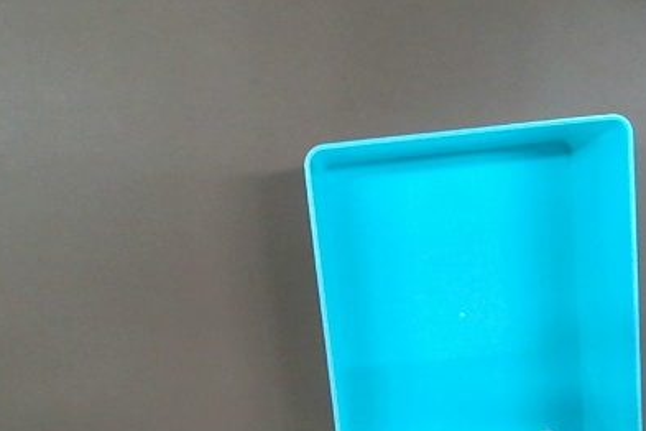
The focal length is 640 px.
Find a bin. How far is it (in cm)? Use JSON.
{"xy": [617, 319], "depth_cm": 51.7}
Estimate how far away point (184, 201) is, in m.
0.561
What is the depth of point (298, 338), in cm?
58.3
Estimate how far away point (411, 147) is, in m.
0.504
